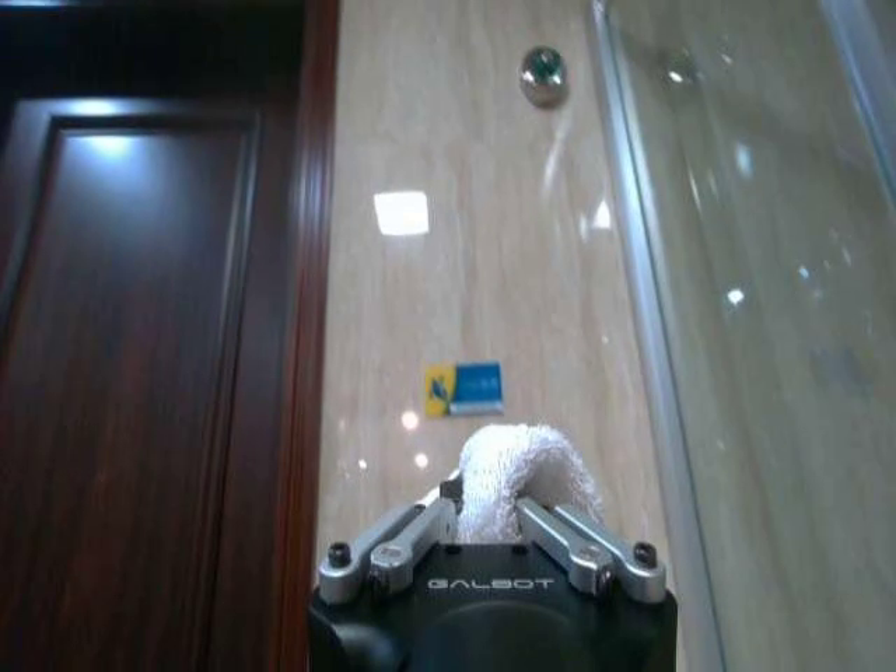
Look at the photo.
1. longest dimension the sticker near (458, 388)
I'd say 11.2 cm.
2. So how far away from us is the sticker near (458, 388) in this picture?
I'd say 69.1 cm.
